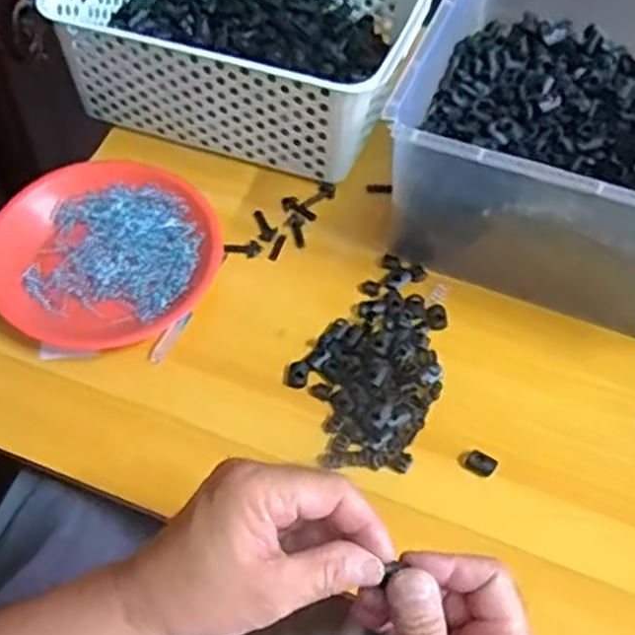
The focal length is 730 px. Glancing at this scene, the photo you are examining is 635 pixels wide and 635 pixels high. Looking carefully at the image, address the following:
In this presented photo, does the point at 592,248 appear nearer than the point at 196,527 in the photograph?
No

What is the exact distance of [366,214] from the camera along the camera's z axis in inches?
26.40

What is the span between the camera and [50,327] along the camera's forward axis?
0.576 metres

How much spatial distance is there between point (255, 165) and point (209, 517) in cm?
43.6

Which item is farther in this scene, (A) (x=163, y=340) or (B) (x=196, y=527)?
(A) (x=163, y=340)

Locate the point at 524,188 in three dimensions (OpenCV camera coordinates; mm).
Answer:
(135, -82, 534)

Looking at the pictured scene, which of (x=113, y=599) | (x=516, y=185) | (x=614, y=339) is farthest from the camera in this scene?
(x=614, y=339)

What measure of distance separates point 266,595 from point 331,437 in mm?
234

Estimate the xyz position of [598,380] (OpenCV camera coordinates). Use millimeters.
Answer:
(210, 52, 587)

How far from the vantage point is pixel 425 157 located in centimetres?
54.8

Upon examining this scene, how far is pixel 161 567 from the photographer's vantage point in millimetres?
312

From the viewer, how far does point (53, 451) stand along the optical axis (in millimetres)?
528

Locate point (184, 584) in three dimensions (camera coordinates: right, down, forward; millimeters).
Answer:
(-58, 118, 304)

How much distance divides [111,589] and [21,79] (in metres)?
0.567

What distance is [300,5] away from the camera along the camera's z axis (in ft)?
2.420

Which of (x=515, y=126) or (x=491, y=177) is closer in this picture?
(x=491, y=177)

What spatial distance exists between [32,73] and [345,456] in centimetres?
48.8

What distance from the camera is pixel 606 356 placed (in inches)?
23.54

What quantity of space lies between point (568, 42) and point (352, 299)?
0.294m

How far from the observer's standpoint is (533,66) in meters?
0.685

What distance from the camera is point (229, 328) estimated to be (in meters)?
0.588

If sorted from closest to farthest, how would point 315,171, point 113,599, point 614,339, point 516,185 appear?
point 113,599 → point 516,185 → point 614,339 → point 315,171

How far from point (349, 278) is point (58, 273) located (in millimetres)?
245
